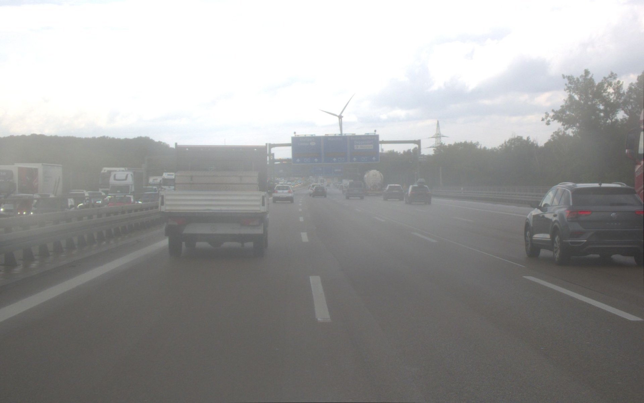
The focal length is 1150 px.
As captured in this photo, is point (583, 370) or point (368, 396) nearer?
point (368, 396)

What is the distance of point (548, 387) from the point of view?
8556mm

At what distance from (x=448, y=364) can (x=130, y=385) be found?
2714mm

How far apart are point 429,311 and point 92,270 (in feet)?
24.8

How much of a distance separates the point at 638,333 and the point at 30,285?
8.76 metres

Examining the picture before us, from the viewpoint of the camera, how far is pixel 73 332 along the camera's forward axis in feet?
37.4

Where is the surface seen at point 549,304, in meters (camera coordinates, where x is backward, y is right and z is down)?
(-14.64, 2.93, 1.35)

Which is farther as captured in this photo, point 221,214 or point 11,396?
point 221,214

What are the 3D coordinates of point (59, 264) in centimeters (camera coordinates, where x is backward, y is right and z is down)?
(-1942, -439, 112)

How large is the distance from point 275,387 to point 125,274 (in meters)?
10.3

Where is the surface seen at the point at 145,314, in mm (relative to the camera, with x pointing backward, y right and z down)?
(-12982, -1970, 1308)

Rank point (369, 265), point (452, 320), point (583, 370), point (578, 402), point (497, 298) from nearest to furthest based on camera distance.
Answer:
point (578, 402), point (583, 370), point (452, 320), point (497, 298), point (369, 265)

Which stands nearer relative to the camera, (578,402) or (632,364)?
(578,402)

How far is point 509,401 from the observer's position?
26.2 feet

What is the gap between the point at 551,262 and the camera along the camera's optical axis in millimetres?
21872

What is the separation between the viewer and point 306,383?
8612mm

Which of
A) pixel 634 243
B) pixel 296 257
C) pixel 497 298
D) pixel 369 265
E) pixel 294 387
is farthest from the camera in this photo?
pixel 296 257

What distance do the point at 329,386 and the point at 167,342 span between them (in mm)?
2655

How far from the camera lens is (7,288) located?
52.4 feet

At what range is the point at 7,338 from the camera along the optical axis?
11.0m

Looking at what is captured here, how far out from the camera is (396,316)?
42.8ft

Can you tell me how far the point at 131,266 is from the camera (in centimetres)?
2043

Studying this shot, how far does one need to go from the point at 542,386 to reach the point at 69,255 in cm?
1469
